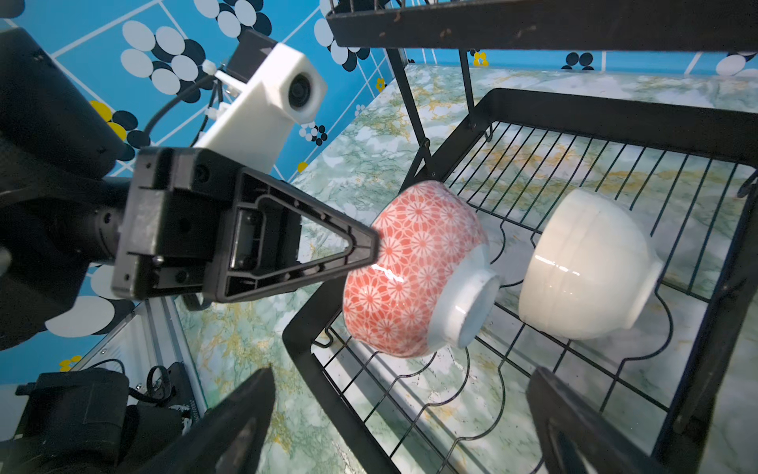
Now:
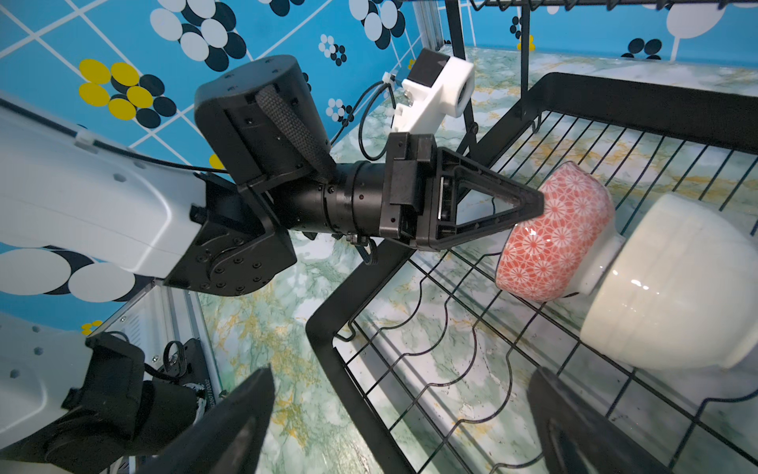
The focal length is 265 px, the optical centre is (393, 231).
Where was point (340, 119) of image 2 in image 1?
[314, 138]
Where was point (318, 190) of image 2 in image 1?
moved
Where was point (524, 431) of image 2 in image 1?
[484, 409]
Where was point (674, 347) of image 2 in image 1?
[586, 315]
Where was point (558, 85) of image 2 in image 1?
[502, 99]
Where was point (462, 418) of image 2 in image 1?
[428, 402]
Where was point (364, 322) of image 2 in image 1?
[340, 328]
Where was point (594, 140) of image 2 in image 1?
[536, 145]
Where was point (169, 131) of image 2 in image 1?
hidden
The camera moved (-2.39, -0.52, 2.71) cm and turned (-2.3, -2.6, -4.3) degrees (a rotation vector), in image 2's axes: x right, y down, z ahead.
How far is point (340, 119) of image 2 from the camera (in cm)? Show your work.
Same point in image 1: (314, 138)
Lens distortion: small
With the camera's turn undone = (314, 138) rotated by (2.3, 2.6, 4.3) degrees = (333, 122)
Shift in x = 333 - 340 = -7 px, too small to triangulate
Estimated depth ≈ 60.0 cm
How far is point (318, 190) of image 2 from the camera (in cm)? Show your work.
Same point in image 1: it moved, so can't triangulate
Estimated depth ≈ 20.6 cm
